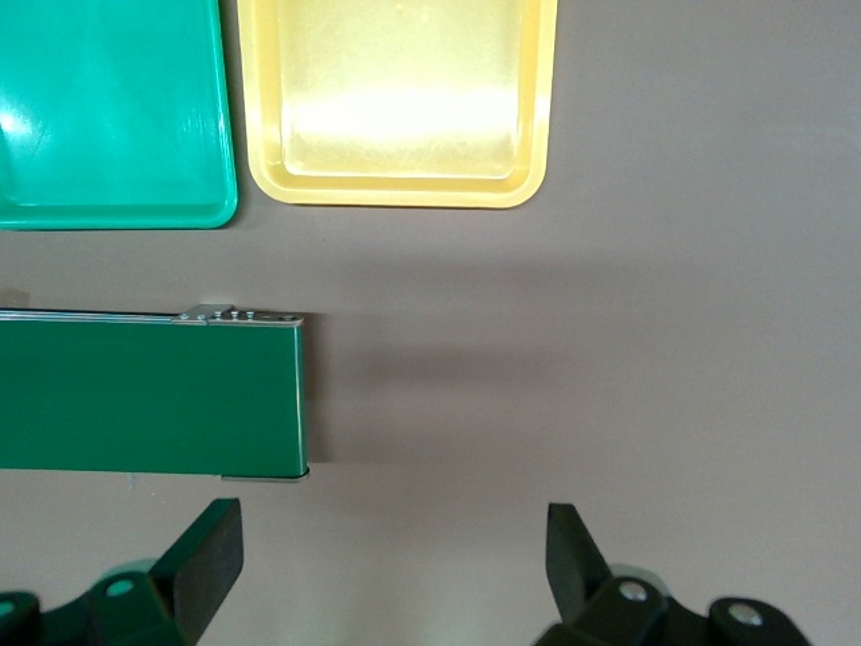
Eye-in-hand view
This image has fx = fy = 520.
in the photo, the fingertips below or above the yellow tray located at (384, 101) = Below
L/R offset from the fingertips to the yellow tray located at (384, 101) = Left: 3.1 centimetres
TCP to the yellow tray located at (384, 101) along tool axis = 33.6 centimetres
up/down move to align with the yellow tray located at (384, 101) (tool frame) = Up: 22.6 centimetres
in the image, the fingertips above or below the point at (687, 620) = Above
